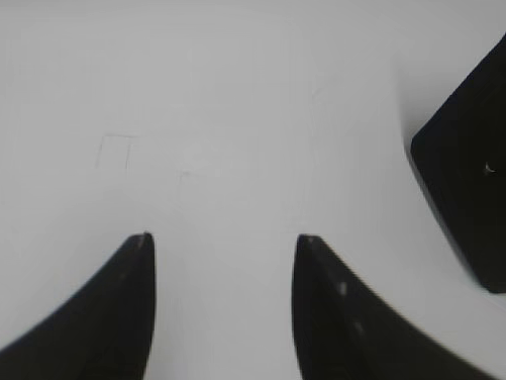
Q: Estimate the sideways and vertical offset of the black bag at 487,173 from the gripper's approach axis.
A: It's 164mm right and 57mm down.
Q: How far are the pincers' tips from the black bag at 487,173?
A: 253mm from the fingertips.
